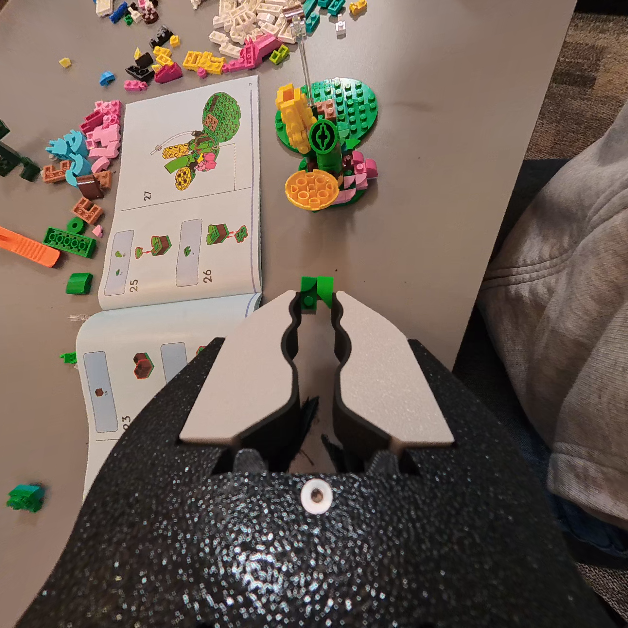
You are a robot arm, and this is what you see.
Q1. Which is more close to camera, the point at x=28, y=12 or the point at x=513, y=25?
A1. That would be the point at x=513, y=25.

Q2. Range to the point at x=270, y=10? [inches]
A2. Around 9.2 inches.

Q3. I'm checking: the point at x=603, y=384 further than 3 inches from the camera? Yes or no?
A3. Yes.

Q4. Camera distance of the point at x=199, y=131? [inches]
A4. Close to 8.8 inches.

